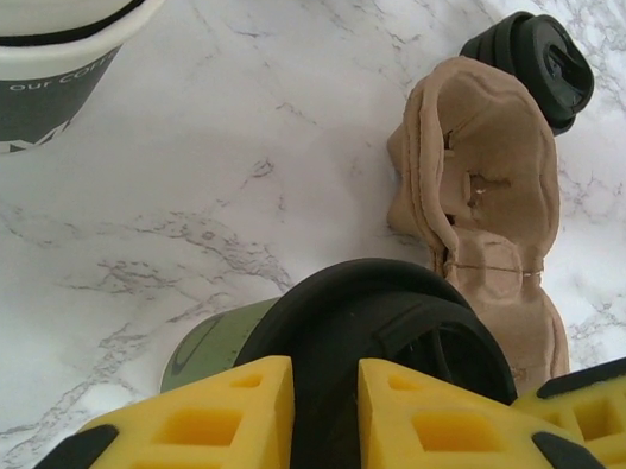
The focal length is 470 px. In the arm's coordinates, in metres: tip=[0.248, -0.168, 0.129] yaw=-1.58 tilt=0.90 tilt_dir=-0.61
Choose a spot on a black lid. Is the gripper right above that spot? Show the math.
Black lid: pixel (384, 310)
Spot straight below the gripper: (327, 381)
Error right in the picture ≈ 0.017 m
Error up in the picture ≈ 0.015 m
Picture right, in the arm's axes = (cos(yaw), sin(yaw)) = (cos(-1.58), sin(-1.58)) = (-0.009, -1.000)
Picture up, in the arm's axes = (-sin(yaw), cos(yaw)) = (1.000, -0.009)
Move = error right × picture right + error up × picture up = 0.017 × (-0.009, -1.000) + 0.015 × (1.000, -0.009) = (0.015, -0.017) m
Target = tip + move = (0.248, -0.168) + (0.015, -0.017) = (0.263, -0.185) m
Length of the move = √(0.015² + (-0.017)²) = 0.023 m
Lined up (within 0.02 m)? 0.023 ≥ 0.02, so no
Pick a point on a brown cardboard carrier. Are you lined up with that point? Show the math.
Brown cardboard carrier: pixel (485, 191)
Spot straight below the gripper: (327, 381)
Error right in the picture ≈ 0.180 m
Error up in the picture ≈ 0.093 m
Picture right, in the arm's axes = (cos(yaw), sin(yaw)) = (cos(-1.58), sin(-1.58)) = (-0.009, -1.000)
Picture up, in the arm's axes = (-sin(yaw), cos(yaw)) = (1.000, -0.009)
Move = error right × picture right + error up × picture up = 0.180 × (-0.009, -1.000) + 0.093 × (1.000, -0.009) = (0.091, -0.181) m
Target = tip + move = (0.248, -0.168) + (0.091, -0.181) = (0.339, -0.349) m
Length of the move = √(0.091² + (-0.181)²) = 0.203 m
Lined up (within 0.02 m)? 0.203 ≥ 0.02, so no
